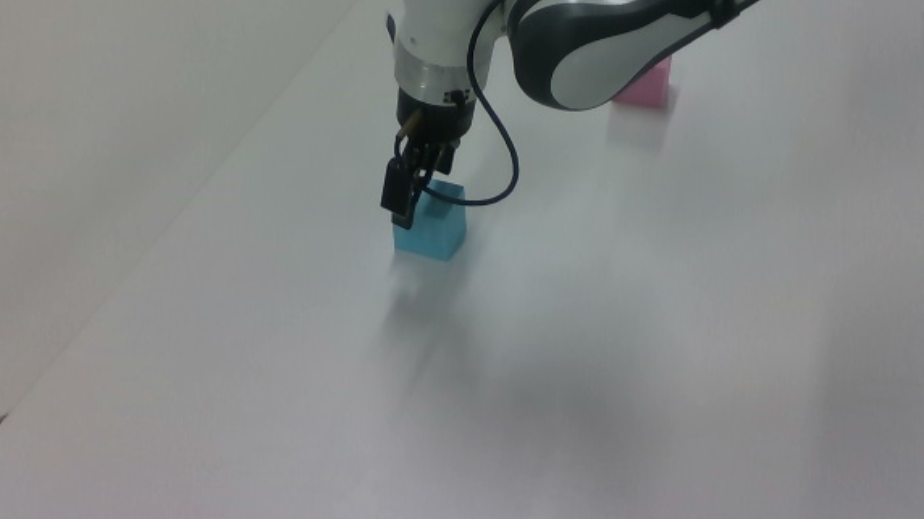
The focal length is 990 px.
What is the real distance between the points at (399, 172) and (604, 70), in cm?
24.2
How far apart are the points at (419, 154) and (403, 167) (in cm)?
2.5
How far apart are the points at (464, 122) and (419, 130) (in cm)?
4.3
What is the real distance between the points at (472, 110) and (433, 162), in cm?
6.9
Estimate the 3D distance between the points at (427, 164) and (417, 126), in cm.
5.6
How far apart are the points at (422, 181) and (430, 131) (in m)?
0.07
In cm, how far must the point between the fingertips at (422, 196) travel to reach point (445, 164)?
4.5
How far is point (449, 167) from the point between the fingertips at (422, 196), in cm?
4.6
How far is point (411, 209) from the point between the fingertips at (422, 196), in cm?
5.9
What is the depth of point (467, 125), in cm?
93.2
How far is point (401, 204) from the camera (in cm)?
94.1
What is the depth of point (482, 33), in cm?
84.1
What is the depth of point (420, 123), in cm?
91.3
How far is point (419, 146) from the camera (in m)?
0.93
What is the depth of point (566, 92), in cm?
77.1
